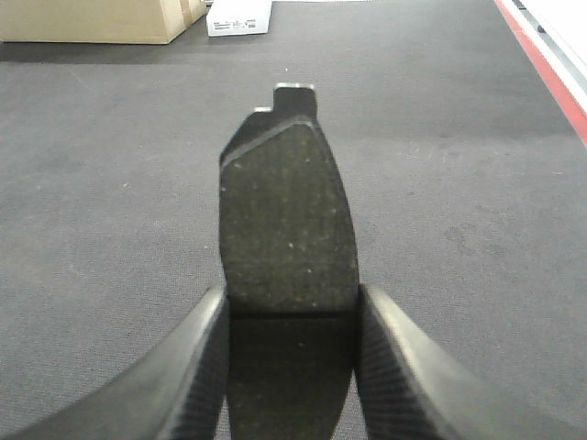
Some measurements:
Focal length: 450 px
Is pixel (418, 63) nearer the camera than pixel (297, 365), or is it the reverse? Pixel (297, 365)
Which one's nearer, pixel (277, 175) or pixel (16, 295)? Pixel (277, 175)
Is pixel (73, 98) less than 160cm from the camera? Yes
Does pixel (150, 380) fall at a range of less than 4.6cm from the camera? No
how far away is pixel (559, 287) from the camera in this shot ~43.2cm
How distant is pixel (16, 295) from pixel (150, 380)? ~48.0cm
